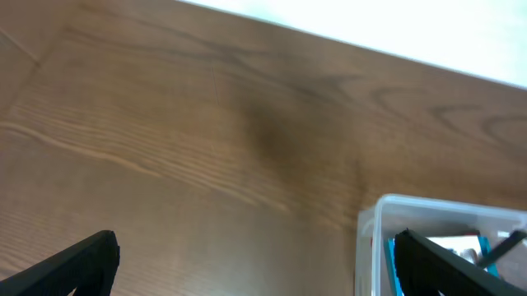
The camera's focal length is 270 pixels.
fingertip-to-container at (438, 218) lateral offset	right by 25.5cm
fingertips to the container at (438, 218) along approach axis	23.5cm
